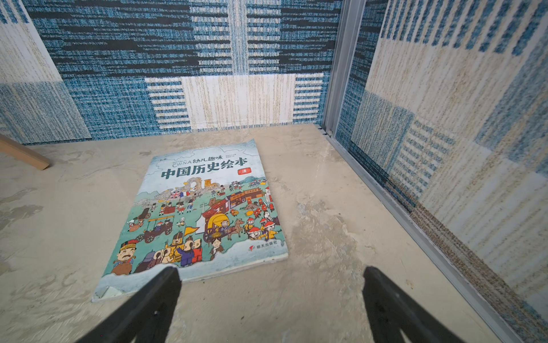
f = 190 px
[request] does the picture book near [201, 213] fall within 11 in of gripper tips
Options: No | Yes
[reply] Yes
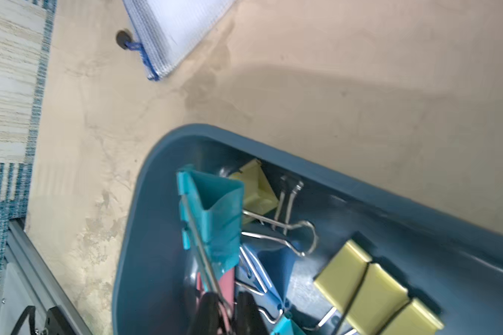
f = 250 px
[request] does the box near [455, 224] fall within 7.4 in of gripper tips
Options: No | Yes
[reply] Yes
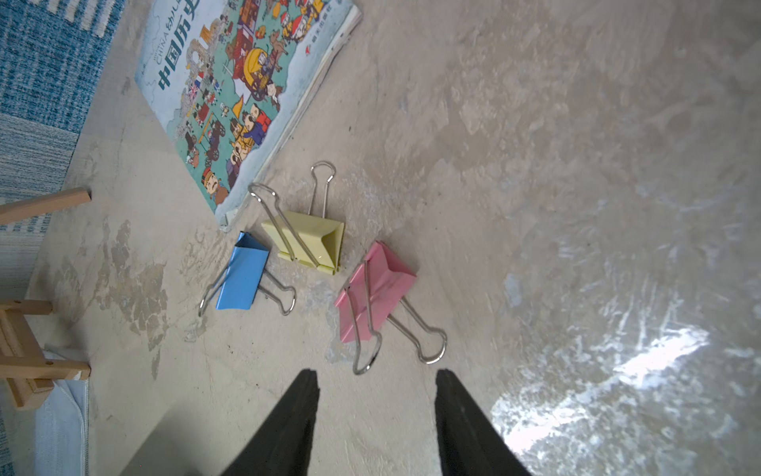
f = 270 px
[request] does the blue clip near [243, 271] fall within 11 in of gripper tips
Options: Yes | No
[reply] Yes
